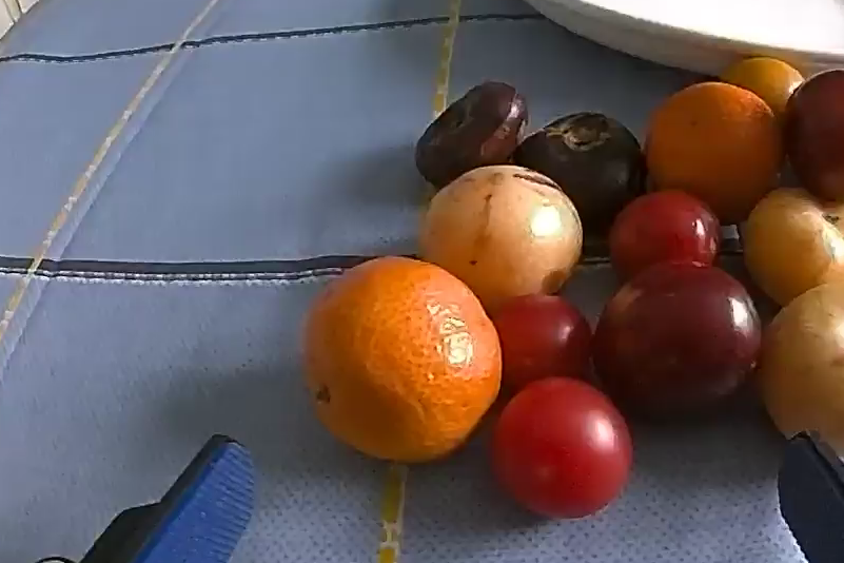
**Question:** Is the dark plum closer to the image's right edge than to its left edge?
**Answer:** yes

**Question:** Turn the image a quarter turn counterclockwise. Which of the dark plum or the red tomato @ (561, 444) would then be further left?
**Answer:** the dark plum

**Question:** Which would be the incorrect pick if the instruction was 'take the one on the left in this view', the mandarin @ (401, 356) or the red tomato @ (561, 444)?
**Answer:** the red tomato

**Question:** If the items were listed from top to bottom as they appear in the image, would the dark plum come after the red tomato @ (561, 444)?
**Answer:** no

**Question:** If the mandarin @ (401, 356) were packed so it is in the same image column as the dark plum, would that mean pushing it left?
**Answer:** no

